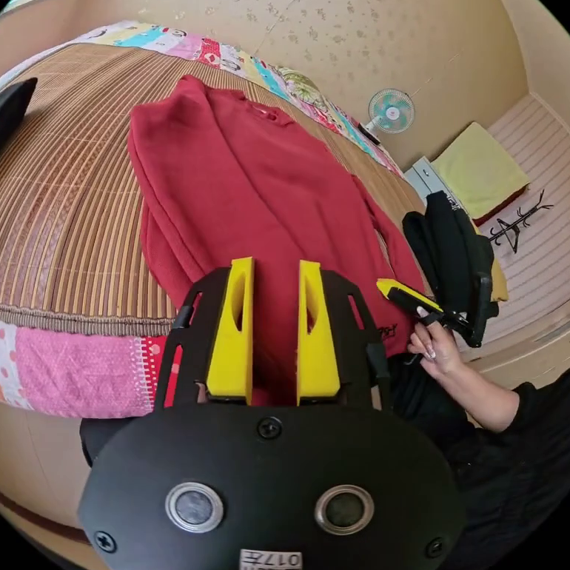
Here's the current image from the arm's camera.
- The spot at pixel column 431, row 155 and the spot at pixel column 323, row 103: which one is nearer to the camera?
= spot at pixel column 323, row 103
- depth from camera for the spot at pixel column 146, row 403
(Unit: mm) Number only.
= 140
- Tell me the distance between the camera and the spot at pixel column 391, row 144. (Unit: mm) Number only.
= 1835
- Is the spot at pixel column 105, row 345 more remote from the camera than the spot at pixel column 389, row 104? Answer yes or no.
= no
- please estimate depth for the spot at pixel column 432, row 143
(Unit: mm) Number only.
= 1828
